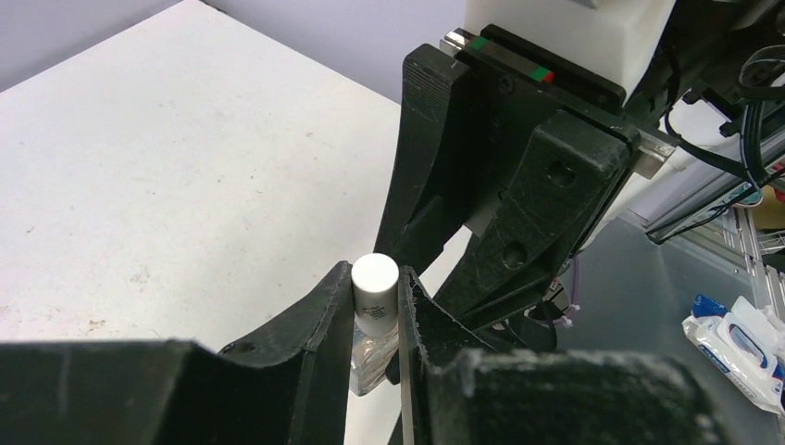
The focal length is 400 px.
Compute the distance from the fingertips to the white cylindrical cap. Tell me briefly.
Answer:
Estimated at 21 mm.
